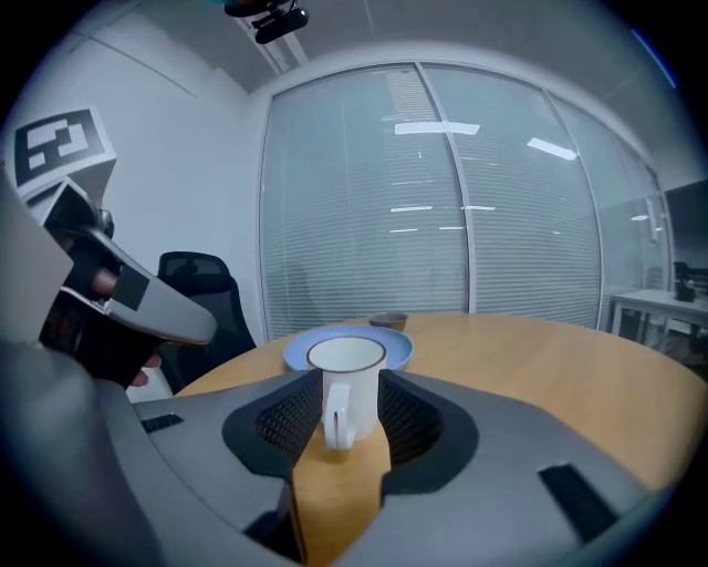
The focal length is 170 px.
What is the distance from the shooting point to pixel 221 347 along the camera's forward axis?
0.555 meters

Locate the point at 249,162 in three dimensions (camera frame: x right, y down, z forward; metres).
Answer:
(-0.642, -0.771, 0.795)

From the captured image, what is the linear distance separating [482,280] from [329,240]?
0.734 m

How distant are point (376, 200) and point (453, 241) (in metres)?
0.395

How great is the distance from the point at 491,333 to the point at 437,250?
44.0 cm

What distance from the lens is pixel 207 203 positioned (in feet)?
2.151

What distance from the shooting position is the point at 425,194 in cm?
67.3

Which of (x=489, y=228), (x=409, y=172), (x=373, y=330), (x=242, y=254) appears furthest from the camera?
(x=242, y=254)

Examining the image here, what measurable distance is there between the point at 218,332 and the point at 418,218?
39.01 inches

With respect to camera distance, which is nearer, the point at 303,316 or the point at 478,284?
the point at 478,284

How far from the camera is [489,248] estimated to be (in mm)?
610

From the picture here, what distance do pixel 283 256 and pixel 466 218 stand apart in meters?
0.908

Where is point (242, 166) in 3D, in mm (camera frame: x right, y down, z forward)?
(-664, -723, 770)

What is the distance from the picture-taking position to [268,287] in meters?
0.887

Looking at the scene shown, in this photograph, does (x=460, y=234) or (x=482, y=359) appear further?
(x=460, y=234)

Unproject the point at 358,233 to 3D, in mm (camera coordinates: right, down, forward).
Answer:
(27, -249, 755)

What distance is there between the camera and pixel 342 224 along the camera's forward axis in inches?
30.24

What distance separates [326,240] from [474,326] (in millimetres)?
696

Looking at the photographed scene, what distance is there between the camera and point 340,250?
78.1 cm

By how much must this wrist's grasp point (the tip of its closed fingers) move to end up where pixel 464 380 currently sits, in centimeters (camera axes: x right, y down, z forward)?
(17.2, 8.7, 9.6)

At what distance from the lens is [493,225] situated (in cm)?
59.4

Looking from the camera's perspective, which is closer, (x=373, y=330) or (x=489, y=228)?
(x=373, y=330)

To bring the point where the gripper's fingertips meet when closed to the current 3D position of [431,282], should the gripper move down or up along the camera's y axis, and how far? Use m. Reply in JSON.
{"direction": "up", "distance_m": 0.069}

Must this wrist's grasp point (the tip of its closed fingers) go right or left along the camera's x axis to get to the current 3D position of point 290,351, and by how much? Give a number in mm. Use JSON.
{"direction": "left", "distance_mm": 117}

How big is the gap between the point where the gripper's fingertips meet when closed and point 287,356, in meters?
0.226

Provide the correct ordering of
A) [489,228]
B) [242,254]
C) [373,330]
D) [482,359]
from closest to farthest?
[482,359] → [373,330] → [489,228] → [242,254]

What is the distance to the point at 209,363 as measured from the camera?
47.5 centimetres
